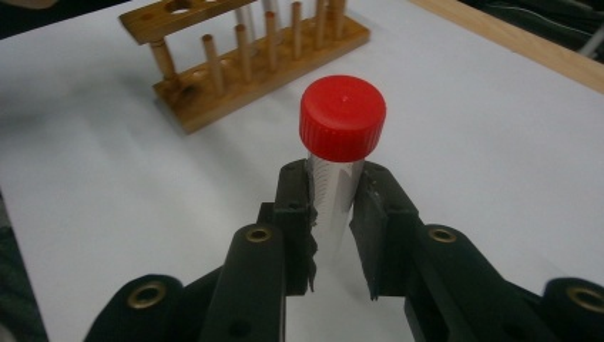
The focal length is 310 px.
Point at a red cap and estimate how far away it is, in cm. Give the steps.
Position in the image: (342, 106)
Opposite edges: (340, 162), (345, 76)
Apparent span = sqrt((345 - 340)^2 + (162 - 76)^2) = 86 px
Physical span: about 2.2 cm
Depth = focal length * physical span / apparent span = 310 * 2.2 / 86 = 7.9 cm
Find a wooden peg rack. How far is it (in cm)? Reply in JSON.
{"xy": [204, 91], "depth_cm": 29.4}
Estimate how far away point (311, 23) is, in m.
0.361
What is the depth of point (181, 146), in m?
0.274
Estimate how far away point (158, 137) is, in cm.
28.0
